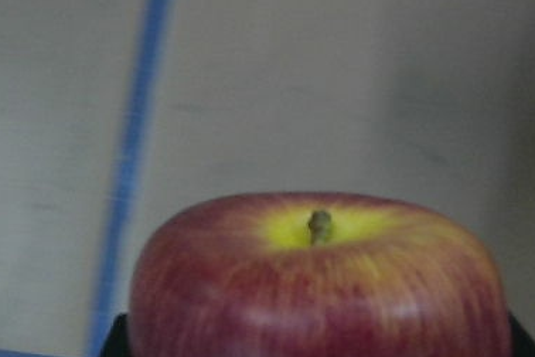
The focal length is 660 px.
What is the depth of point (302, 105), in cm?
28.4
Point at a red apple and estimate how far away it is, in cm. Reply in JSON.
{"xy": [357, 325], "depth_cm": 9.8}
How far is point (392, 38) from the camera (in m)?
0.28
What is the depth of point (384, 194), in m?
0.29
